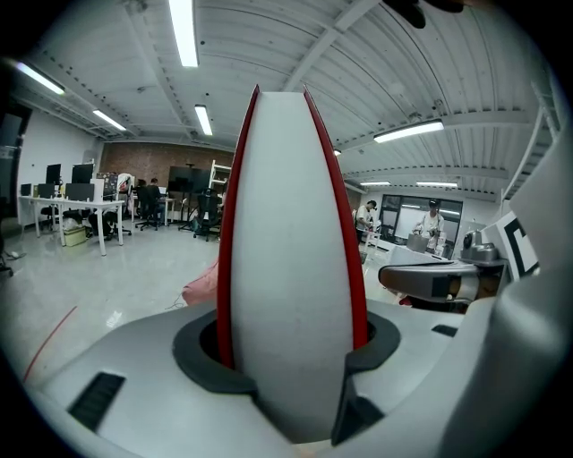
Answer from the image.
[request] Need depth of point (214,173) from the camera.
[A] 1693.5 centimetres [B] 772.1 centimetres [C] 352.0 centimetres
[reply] C
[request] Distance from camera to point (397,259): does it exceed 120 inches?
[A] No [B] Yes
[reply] A
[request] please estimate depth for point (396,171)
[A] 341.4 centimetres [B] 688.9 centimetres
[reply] A
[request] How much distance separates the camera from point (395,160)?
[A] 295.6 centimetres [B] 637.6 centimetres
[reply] A
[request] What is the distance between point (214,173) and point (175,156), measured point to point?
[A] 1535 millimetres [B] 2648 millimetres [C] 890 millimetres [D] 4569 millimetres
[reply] A
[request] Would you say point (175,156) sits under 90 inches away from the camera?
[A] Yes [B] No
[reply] B
